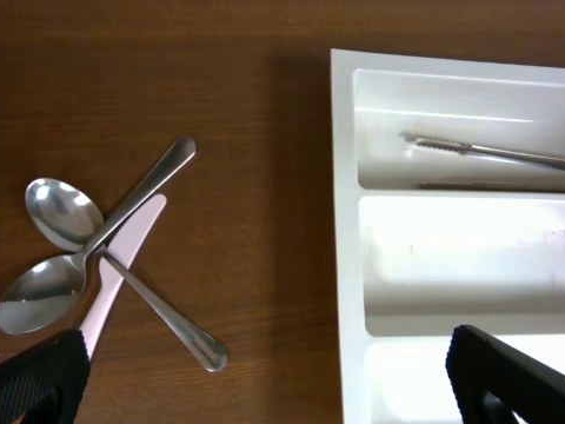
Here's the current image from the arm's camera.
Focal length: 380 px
[request] From the camera's point of view, which way should the gripper move to reach the metal utensil located at x=46, y=290, right or left?
(a) right
(b) left
[reply] (b)
[request] Which side of the photo is the white container located at x=519, y=264 not on, left or right?
(a) right
(b) left
[reply] (b)
[request] Suppose the metal utensil located at x=46, y=290 gets nudged to the left in the picture; would it end up more centred?
(a) no
(b) yes
[reply] (a)
